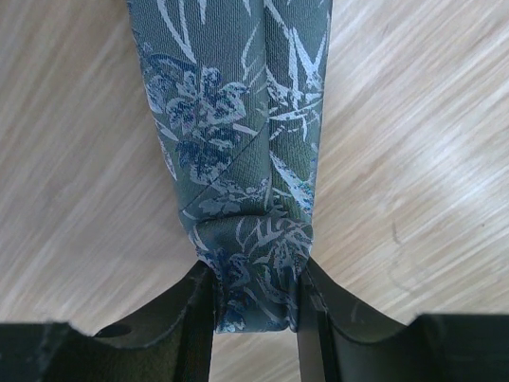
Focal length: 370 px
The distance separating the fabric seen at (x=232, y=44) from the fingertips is 84 millimetres.
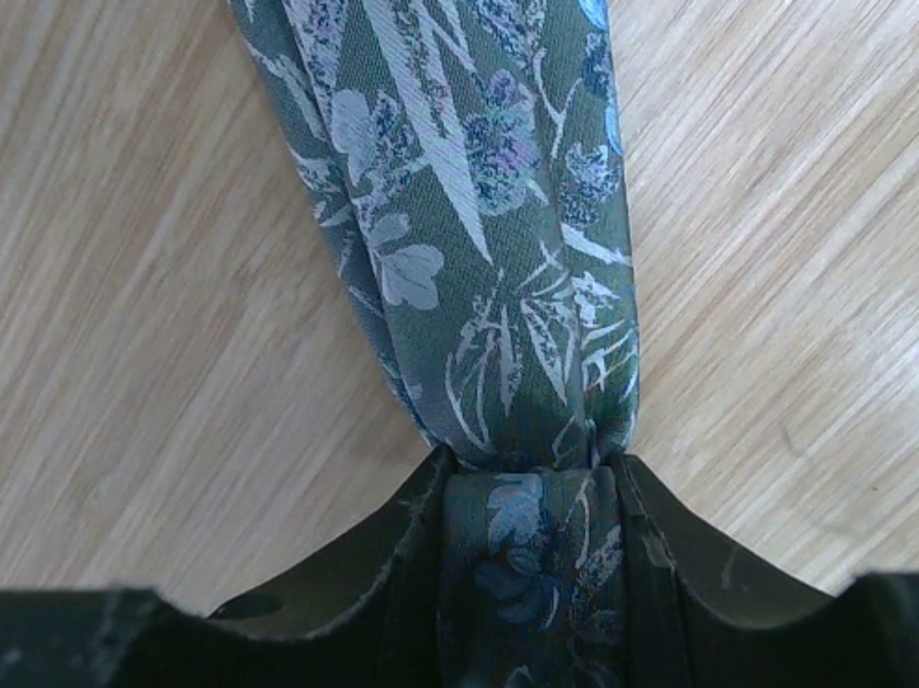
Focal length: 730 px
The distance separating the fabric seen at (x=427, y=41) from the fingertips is 80 millimetres.
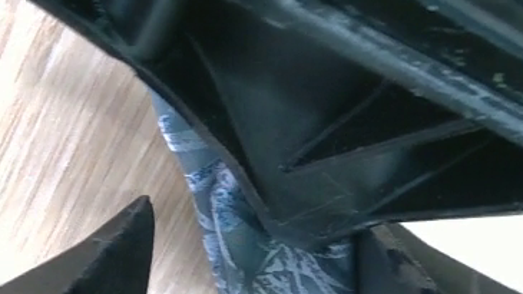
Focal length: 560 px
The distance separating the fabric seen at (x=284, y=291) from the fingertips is 24 millimetres.
